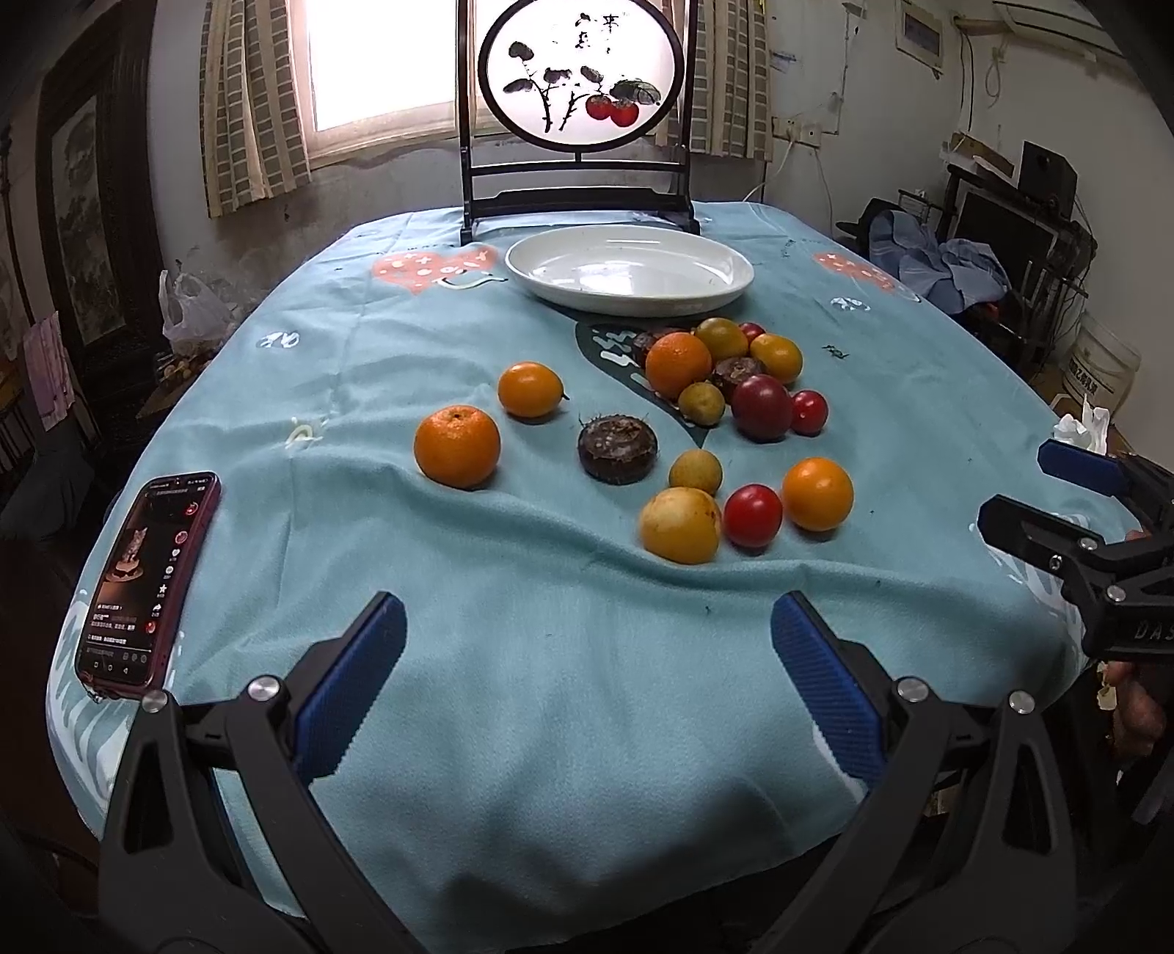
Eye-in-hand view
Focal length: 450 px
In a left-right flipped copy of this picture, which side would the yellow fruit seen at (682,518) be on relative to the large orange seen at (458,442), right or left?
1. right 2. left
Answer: 2
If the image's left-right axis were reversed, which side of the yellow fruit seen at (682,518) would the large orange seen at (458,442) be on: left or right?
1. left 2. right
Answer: 2
